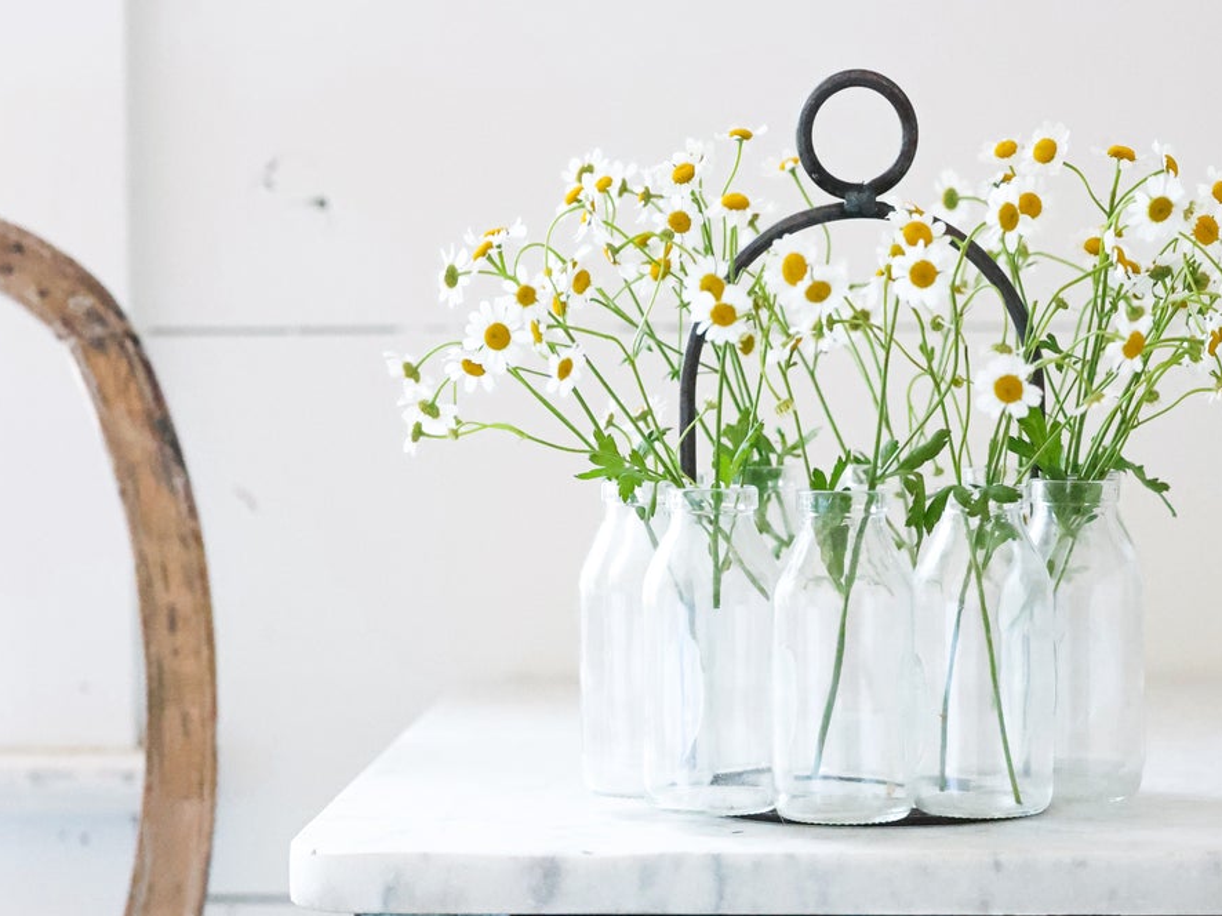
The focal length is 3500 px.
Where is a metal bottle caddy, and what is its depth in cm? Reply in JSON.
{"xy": [828, 214], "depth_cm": 124.3}
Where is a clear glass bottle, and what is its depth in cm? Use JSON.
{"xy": [846, 665], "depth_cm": 123.4}
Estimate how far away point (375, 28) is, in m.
1.664
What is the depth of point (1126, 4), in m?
1.650
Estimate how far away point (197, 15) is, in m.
1.667
